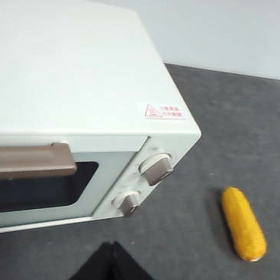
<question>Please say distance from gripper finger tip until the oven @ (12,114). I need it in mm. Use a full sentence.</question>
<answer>Right now, the oven @ (12,114) is 189 millimetres from the gripper tips.</answer>
